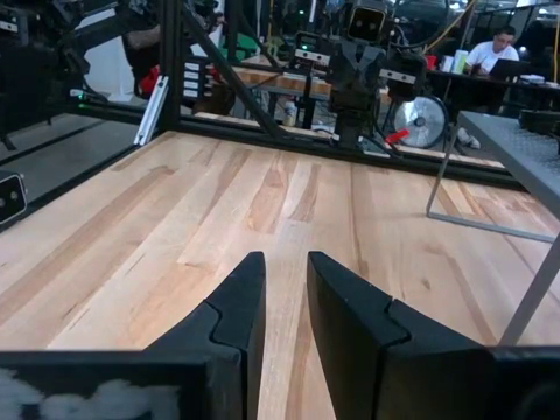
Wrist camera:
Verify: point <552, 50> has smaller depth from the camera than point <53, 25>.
nope
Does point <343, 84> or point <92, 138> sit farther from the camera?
point <92, 138>
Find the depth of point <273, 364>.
~28.9 cm
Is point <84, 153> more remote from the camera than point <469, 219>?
yep
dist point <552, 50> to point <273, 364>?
~395.4 cm
